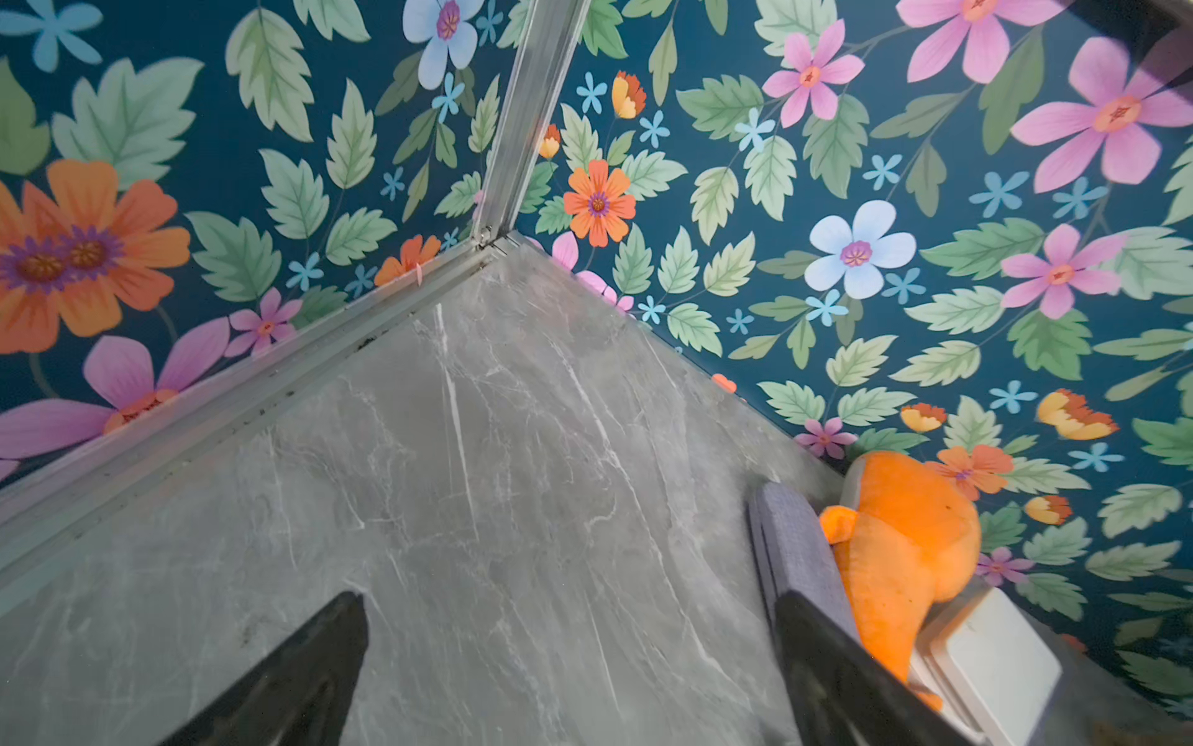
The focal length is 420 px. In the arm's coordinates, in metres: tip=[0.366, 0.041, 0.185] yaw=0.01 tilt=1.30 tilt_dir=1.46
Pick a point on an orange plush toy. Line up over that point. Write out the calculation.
Orange plush toy: at (901, 529)
Where the gripper would land: (431, 733)
Offset right in the picture: about 0.344 m
Offset up in the picture: about 0.135 m
Picture right, in the arm's axes = (cos(yaw), sin(yaw)) = (cos(0.01), sin(0.01)) = (1.000, 0.010)
Picture up, in the arm's axes = (-sin(yaw), cos(yaw)) = (-0.010, 1.000)
Move = offset right * picture right + offset up * picture up = 0.344 * (1.000, 0.010) + 0.135 * (-0.010, 1.000) = (0.343, 0.138) m
Target = tip + move = (0.366, 0.041) + (0.343, 0.138) = (0.709, 0.179) m
Distance to move = sqrt(0.343^2 + 0.138^2) = 0.370 m
Lined up before moving (within 0.02 m)? 0.370 >= 0.02, so no
